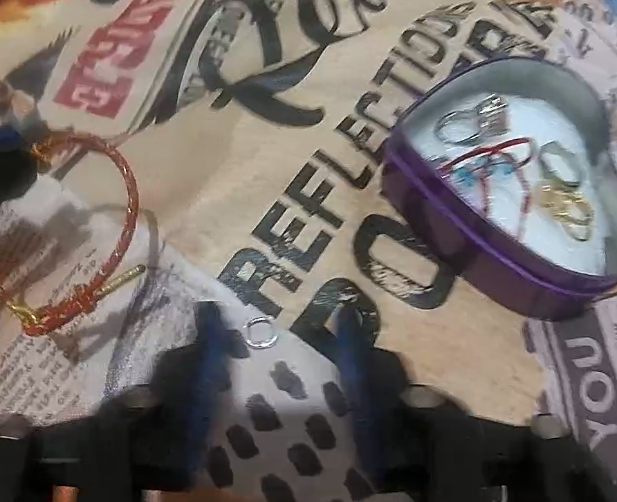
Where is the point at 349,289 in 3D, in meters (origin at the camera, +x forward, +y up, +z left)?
(0.138, -0.012, -0.013)

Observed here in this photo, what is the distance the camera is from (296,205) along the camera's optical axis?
0.144m

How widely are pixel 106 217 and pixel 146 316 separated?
52 millimetres

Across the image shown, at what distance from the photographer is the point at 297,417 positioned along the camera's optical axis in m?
0.117

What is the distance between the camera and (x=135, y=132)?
18.2cm

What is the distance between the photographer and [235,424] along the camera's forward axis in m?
0.114

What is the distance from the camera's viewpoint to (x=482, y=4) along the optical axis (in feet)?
0.646

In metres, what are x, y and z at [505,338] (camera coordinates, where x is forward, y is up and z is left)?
(0.135, -0.031, -0.068)

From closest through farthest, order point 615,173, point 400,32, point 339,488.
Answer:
point 339,488
point 615,173
point 400,32

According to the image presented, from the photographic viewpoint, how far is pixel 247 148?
0.152 meters

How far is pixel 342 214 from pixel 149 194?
0.229 ft

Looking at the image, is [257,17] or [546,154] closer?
[546,154]

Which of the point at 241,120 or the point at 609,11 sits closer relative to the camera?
the point at 241,120

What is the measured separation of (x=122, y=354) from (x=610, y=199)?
0.178m

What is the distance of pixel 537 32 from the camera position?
0.685 feet

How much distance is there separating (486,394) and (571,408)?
0.034 metres

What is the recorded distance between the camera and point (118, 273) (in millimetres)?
123

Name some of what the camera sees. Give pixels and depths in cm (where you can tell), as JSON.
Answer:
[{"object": "small silver ring", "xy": [259, 329]}, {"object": "purple heart tin", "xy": [515, 196], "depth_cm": 13.4}]
